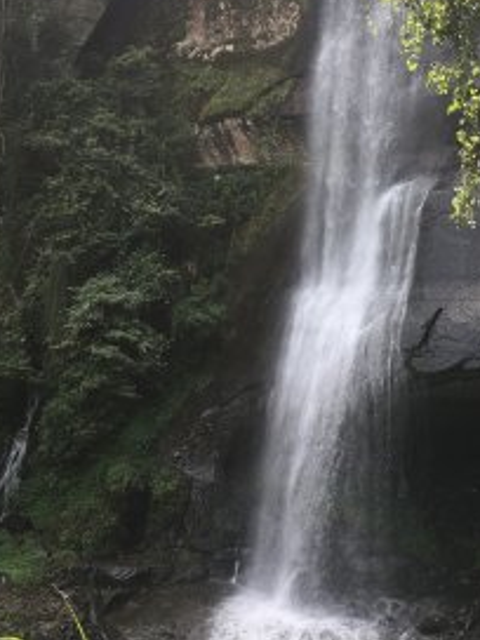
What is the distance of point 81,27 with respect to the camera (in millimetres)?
15538

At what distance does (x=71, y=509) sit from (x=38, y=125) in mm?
5927

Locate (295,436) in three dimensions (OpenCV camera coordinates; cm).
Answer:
(65, 134, 1129)

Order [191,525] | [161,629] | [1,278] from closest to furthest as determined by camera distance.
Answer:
1. [161,629]
2. [191,525]
3. [1,278]

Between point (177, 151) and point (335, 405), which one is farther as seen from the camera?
point (177, 151)

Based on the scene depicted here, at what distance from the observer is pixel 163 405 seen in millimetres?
12289

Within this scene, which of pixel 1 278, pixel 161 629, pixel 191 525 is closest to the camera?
pixel 161 629

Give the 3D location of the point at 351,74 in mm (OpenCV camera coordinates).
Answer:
(1563, -3442, 13263)

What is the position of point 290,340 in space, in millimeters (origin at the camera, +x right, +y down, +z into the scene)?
(638, 242, 12041)

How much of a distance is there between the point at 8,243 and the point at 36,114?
2.04 m

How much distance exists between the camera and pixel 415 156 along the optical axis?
40.2ft

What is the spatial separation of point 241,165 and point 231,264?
1679 millimetres

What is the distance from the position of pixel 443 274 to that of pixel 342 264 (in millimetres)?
1758

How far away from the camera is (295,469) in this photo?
11.2 meters

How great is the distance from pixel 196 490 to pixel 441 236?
408cm

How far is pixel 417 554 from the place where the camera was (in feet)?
35.8

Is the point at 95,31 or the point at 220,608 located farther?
the point at 95,31

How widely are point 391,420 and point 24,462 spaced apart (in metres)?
4.66

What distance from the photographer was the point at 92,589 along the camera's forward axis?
10.0m

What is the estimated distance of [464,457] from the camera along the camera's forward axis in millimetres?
11169

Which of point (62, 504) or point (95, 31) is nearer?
point (62, 504)

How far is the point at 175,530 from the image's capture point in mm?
11257

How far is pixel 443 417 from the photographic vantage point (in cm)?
1073
